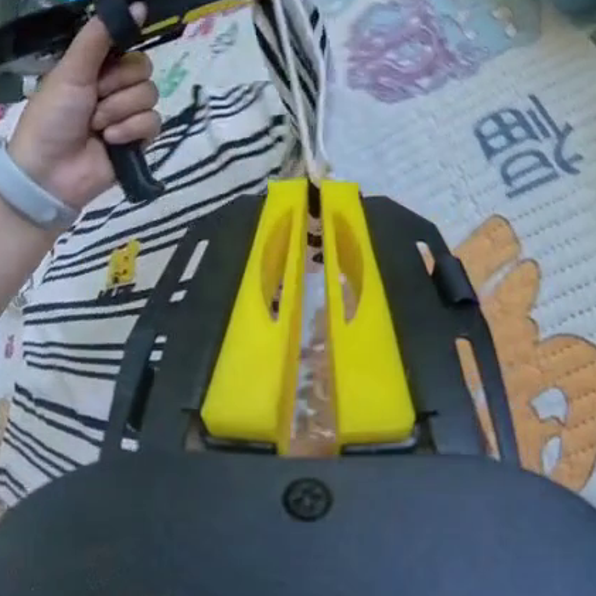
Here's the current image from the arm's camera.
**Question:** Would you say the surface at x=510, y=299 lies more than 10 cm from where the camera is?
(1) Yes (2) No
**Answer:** (1) Yes

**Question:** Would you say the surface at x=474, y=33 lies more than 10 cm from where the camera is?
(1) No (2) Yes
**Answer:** (2) Yes

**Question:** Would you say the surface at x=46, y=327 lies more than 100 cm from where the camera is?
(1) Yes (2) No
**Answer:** (2) No

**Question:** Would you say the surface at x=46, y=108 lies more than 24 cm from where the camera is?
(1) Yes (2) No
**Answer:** (2) No

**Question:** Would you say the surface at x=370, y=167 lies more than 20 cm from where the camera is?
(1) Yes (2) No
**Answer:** (1) Yes

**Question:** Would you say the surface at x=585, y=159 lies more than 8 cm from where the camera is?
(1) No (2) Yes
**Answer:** (2) Yes

